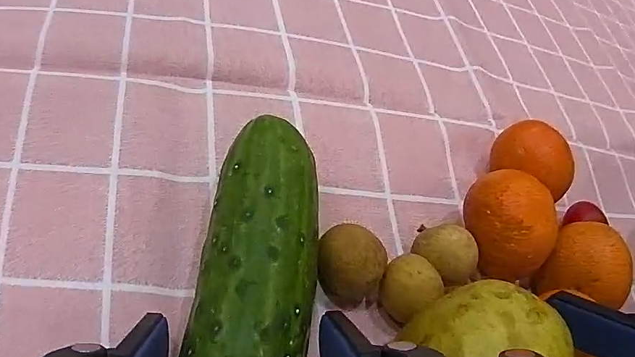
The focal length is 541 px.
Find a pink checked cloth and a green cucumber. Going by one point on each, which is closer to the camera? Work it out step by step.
Pink checked cloth: at (24, 39), depth: about 22.9 cm
Green cucumber: at (252, 292), depth: about 15.0 cm
Depths: 15.0 < 22.9
Answer: green cucumber
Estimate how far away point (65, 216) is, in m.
0.191
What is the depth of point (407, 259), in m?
0.191
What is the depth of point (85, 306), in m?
0.175
